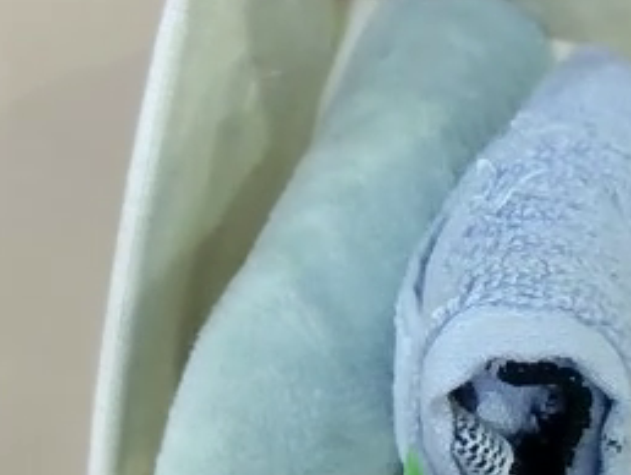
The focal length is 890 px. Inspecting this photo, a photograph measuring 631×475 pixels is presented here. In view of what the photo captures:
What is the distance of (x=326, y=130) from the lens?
0.880 feet

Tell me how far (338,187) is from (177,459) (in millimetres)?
84

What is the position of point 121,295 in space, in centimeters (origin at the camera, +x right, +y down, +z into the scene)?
(-4.8, 1.4, 21.7)

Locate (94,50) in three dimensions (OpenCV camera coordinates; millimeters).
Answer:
(-95, -77, 362)

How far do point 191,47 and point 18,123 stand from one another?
18.8 cm

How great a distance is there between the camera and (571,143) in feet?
0.436

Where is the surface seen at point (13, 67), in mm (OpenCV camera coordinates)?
(-135, -72, 372)

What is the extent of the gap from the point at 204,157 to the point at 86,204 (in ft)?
0.474

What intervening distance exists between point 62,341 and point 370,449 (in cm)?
21.4

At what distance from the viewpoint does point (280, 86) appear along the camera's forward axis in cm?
29.4

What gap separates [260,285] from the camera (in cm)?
22.3

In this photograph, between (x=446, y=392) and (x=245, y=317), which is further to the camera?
(x=245, y=317)

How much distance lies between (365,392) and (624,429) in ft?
0.380

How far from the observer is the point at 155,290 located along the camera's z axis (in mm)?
227

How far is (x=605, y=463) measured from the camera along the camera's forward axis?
0.096 m

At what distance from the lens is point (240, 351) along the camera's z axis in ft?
0.689

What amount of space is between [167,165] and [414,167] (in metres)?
0.067

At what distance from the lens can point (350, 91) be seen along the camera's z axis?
285mm

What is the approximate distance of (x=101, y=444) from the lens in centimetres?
22.3
